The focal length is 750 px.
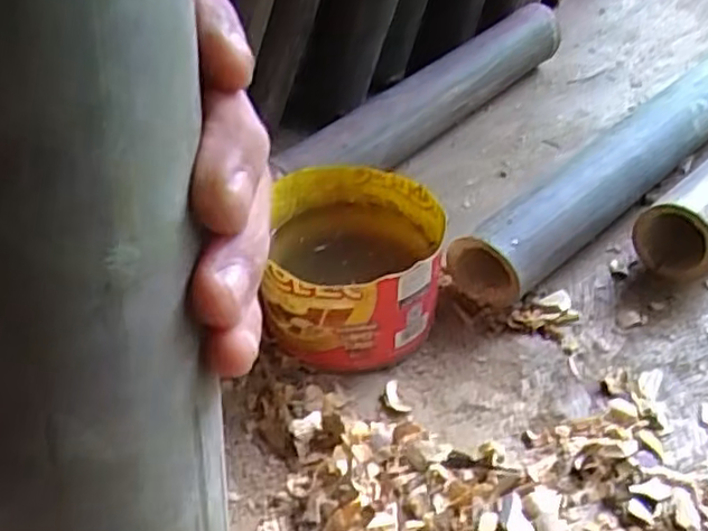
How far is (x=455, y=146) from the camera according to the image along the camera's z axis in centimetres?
77.3

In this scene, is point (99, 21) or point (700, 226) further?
point (700, 226)

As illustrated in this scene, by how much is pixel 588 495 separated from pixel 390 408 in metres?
0.15

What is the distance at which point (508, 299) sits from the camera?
0.62 metres

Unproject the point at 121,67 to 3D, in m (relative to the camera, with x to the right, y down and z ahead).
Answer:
(-0.043, -0.037, 0.139)

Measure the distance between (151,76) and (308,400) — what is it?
1.448 feet

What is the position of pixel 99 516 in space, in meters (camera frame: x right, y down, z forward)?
(-0.053, 0.052, 0.155)

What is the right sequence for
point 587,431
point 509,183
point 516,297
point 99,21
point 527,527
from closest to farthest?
point 99,21
point 527,527
point 587,431
point 516,297
point 509,183

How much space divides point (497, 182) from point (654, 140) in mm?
147

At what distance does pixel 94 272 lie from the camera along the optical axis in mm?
144

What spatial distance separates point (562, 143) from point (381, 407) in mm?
364

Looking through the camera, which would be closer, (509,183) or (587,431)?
(587,431)

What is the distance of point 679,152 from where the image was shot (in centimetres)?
68.7

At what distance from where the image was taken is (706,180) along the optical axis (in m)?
0.63

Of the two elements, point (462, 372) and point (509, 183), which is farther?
point (509, 183)

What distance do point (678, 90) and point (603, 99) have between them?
10.8 centimetres

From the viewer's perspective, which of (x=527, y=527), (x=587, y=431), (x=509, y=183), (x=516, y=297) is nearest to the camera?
(x=527, y=527)

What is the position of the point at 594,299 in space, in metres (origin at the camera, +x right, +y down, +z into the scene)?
(0.201, 0.029, 0.627)

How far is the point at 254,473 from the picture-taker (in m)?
0.54

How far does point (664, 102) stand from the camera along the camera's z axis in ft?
2.30

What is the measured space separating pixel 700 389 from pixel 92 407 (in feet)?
1.71

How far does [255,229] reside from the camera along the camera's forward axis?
0.17 m

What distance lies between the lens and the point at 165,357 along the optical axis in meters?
0.16
